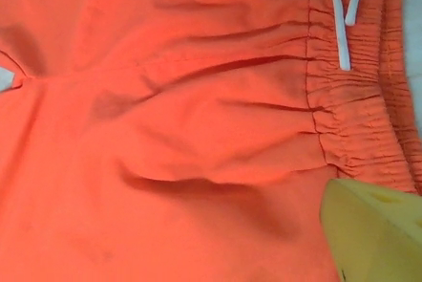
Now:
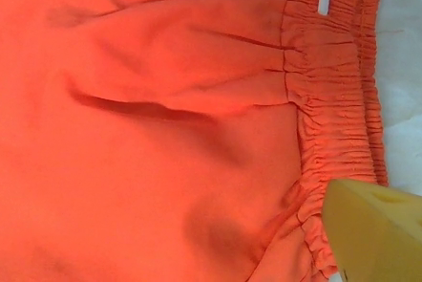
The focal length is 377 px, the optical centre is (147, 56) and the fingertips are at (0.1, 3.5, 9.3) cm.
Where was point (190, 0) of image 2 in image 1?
[215, 75]
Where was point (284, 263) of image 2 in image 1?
out of view
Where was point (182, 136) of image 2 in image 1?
[228, 212]
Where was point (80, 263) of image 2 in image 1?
out of view
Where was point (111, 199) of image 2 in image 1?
[172, 281]
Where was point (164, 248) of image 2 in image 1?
out of view
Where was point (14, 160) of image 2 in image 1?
[84, 247]
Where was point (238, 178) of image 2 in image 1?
[289, 251]
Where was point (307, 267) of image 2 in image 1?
out of view
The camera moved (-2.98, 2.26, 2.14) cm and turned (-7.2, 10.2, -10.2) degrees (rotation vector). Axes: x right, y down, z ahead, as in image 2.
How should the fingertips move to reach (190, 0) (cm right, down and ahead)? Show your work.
Match in image 1: (215, 75)
Lens distortion: small
Corrected for the turn = (215, 75) rotated by (7.2, -10.2, 10.2) degrees = (147, 33)
Disparity in x = 147 - 190 = -43 px
Pixels from centre = 147 - 147 = 0 px
Depth = (focal length × move right - pixels from centre × move ahead) / disparity = (377 × (-2.98) - 0 × 2.14) / (-43) = (-1123.46 - 0) / (-43) = -1123.46 / (-43) = 26.1 cm
Right of the camera = (x - centre x) × depth / focal length = (190 - 147) × 26.1 / 377 = 3.0 cm
Down from the camera = (y - centre y) × depth / focal length = (0 - 56) × 26.1 / 377 = -3.9 cm
From the fingertips = (right, down, depth) - fingertips = (3.0, -3.9, 26.1) - (0.1, 3.5, 9.3) = (2.9, -7.4, 16.8) cm
If I closed now, would that point be between the fingertips? no
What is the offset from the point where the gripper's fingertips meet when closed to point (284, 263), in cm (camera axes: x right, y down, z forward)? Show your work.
Match in image 1: out of view, so can't triangulate
Depth ≈ 20.3 cm
Right of the camera ≈ 7.5 cm
Down from the camera ≈ 11.3 cm
From the fingertips = (right, down, depth) - fingertips = (7.5, 11.3, 20.3) - (0.1, 3.5, 9.3) = (7.4, 7.8, 11.0) cm
If I closed now, would that point be between the fingertips? no
